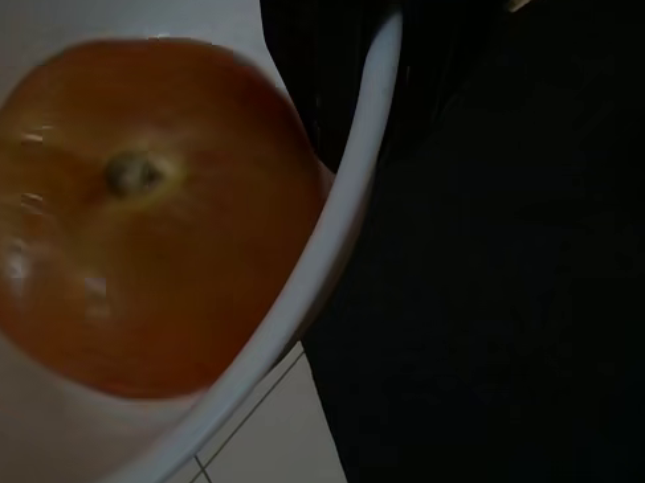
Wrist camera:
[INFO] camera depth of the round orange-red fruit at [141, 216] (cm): 10
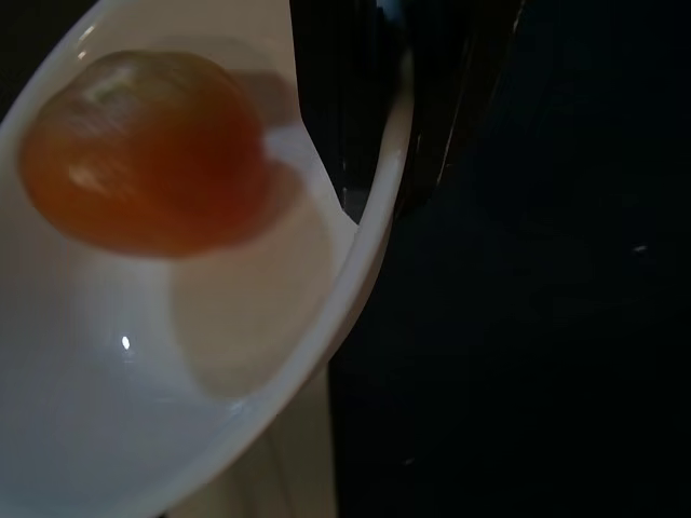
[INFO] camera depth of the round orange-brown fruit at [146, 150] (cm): 12
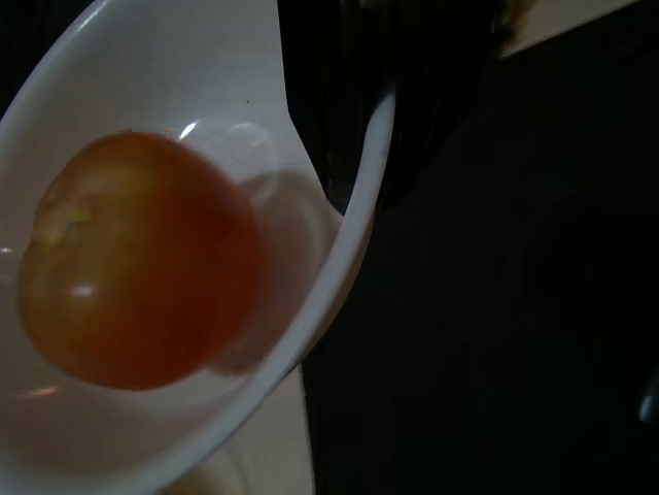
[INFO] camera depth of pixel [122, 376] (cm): 10
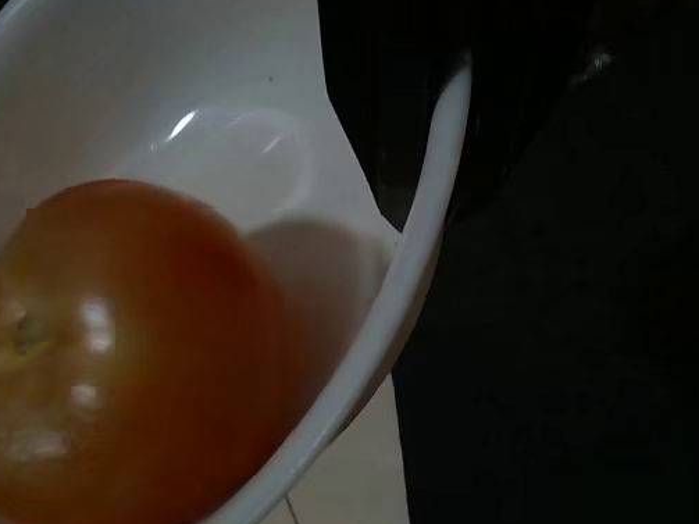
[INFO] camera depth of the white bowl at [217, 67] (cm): 16
